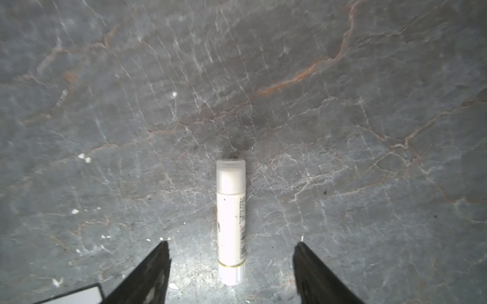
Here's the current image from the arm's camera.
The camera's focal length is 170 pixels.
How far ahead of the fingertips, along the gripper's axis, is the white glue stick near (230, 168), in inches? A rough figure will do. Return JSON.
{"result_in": 2}
